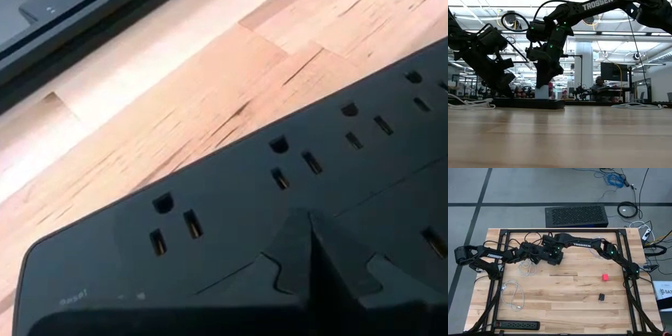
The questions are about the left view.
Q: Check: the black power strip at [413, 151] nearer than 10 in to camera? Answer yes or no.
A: Yes
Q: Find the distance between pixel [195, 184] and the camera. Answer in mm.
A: 139
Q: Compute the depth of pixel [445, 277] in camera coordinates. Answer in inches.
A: 4.0
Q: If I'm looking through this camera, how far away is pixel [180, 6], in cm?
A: 22.9
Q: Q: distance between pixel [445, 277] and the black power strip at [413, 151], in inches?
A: 1.8
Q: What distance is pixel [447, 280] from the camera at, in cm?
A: 10.0
